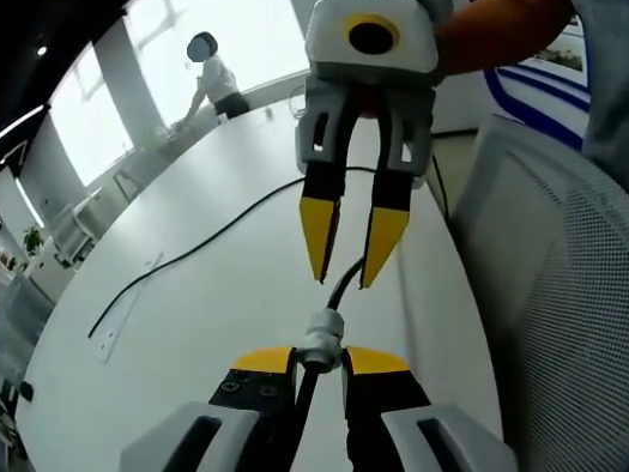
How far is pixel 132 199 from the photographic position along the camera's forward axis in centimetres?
276.8

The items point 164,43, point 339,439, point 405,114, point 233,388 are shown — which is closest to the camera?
point 233,388

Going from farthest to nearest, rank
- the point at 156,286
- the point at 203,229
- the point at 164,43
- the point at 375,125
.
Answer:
the point at 164,43
the point at 375,125
the point at 203,229
the point at 156,286

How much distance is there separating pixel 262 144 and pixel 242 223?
51.6 cm

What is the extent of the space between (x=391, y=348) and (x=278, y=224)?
0.296 meters

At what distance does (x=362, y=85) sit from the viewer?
0.144 meters

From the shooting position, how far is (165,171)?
1196mm

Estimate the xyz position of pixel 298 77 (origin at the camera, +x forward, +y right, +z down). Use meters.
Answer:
(2.035, -0.150, -1.486)

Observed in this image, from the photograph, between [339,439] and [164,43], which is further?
[164,43]

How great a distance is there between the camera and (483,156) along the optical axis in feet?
0.843

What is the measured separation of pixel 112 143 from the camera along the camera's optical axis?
2.791 m

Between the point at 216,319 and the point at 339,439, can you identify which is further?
the point at 216,319

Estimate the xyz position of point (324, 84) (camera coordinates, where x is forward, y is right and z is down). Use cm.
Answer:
(14.4, 0.6, -9.9)

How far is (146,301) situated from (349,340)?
1.285ft

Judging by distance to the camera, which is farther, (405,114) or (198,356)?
(198,356)

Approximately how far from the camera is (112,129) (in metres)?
2.653

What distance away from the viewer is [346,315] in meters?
0.275

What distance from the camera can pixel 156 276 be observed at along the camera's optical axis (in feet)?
1.481

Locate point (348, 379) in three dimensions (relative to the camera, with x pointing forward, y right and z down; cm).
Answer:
(8.4, 1.3, 5.4)

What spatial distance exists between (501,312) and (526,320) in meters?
0.041

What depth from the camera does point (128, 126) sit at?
8.549 ft

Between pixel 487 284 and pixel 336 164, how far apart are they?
0.245m

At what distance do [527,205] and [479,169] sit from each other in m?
0.091
